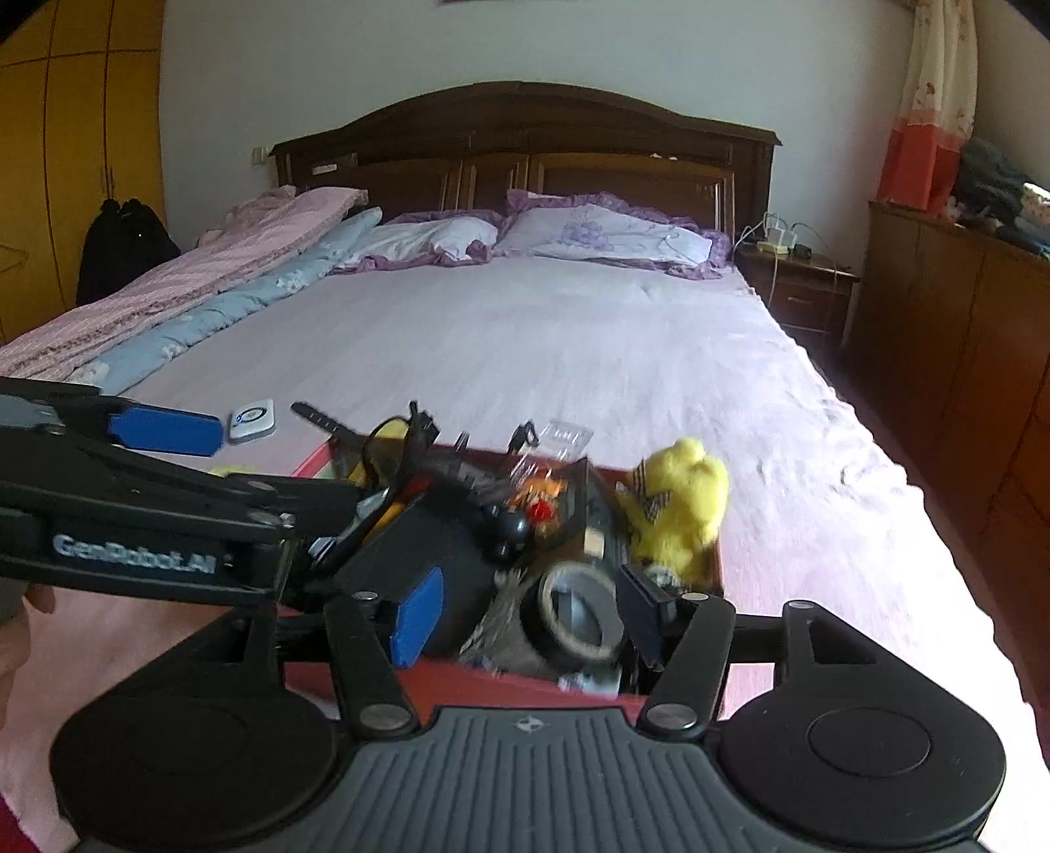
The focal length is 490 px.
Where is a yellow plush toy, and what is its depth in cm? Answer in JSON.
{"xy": [680, 509], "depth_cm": 25.6}
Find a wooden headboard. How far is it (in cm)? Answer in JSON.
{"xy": [525, 138], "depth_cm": 157.2}
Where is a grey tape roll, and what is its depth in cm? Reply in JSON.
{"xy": [578, 617], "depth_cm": 19.0}
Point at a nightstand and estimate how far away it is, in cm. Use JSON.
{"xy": [801, 289], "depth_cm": 137.7}
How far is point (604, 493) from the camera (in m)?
0.271
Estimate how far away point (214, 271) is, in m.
0.998
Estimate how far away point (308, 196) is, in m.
1.457
